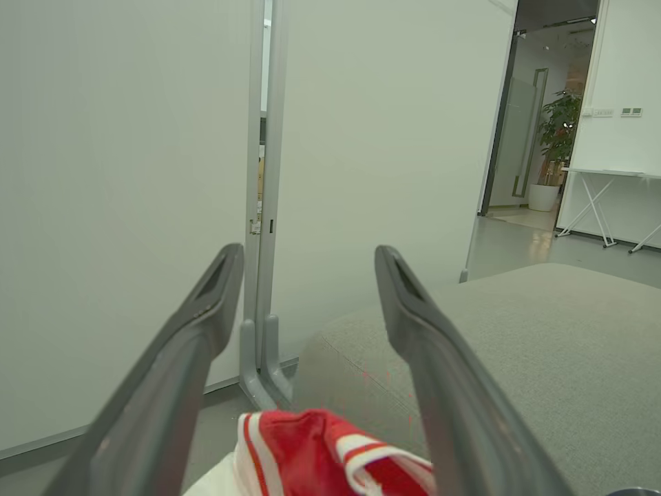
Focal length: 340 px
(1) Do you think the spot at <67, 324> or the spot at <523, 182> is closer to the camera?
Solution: spot at <67, 324>
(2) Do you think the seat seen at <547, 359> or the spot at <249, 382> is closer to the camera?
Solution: seat seen at <547, 359>
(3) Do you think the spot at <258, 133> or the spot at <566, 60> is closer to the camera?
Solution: spot at <258, 133>
